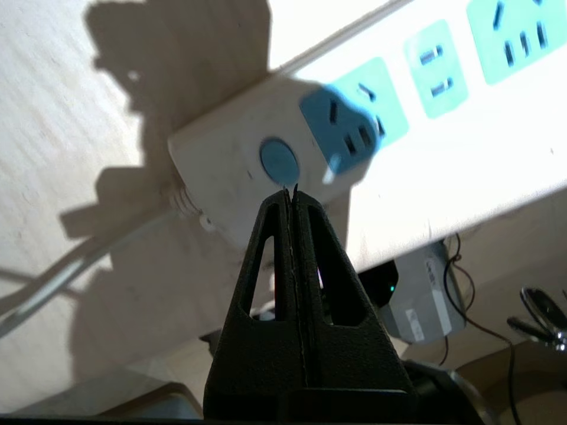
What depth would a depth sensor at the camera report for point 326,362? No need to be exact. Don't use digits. seven centimetres
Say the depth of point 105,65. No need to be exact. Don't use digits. fifteen centimetres
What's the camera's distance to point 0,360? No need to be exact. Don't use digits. nineteen centimetres
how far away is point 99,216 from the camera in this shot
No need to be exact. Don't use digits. seventeen centimetres
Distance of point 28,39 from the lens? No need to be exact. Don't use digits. fourteen centimetres
